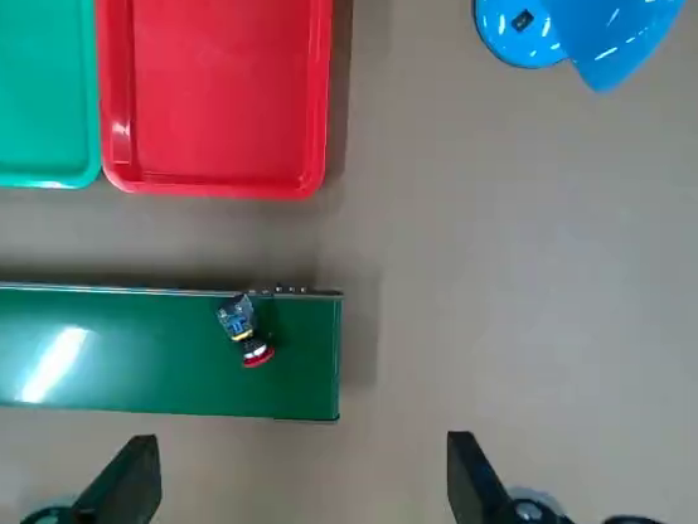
At what distance from the camera does the surface at (292, 330) appear? No need to be exact.
Roughly 56 cm from the viewpoint.
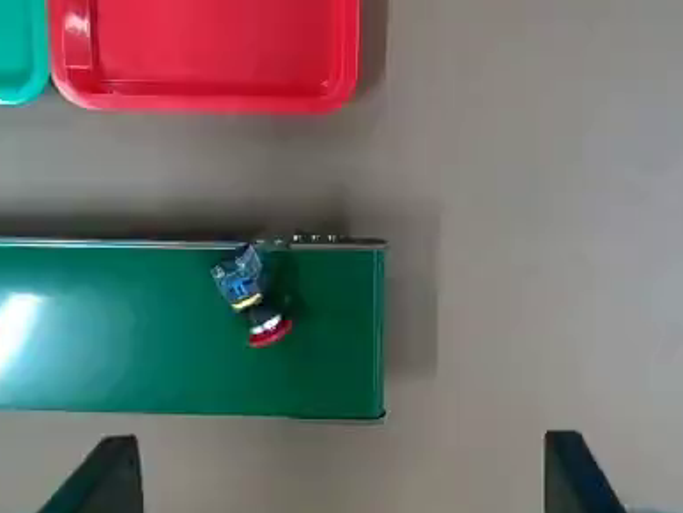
At what distance from the camera does the surface at (363, 115) appear? No need to be exact.
Roughly 61 cm from the viewpoint.
